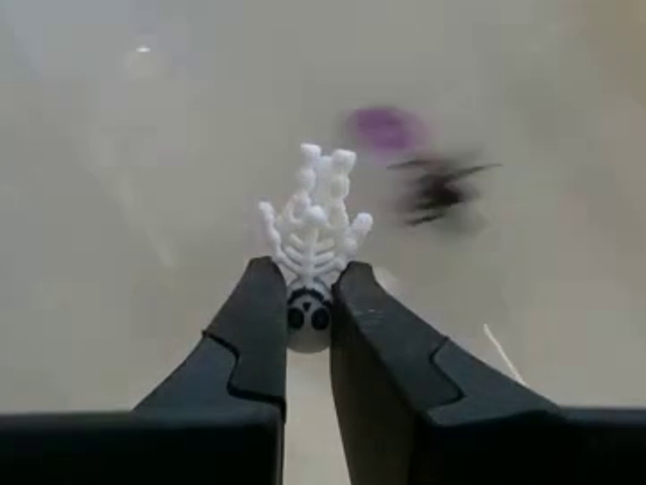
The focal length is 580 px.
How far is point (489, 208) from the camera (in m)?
0.197
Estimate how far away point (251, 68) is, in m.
0.206
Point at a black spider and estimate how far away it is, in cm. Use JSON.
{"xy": [441, 187], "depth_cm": 19.9}
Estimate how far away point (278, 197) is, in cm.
20.2
